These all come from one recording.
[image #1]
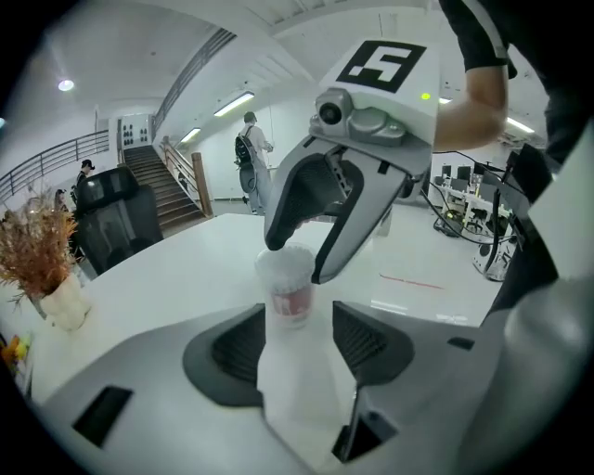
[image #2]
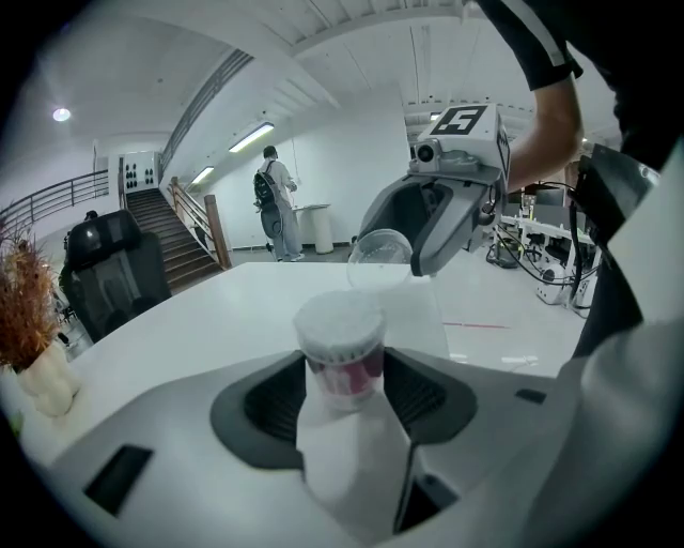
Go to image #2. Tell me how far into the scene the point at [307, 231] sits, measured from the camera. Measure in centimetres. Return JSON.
{"result_cm": 294}

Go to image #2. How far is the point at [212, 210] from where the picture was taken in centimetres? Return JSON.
{"result_cm": 209}

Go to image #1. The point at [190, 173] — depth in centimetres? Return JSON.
{"result_cm": 250}

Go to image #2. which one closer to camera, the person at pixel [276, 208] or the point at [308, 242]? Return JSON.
{"result": "person at pixel [276, 208]"}

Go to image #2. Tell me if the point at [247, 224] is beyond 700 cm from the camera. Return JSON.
{"result": false}

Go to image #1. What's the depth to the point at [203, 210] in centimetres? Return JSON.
{"result_cm": 247}

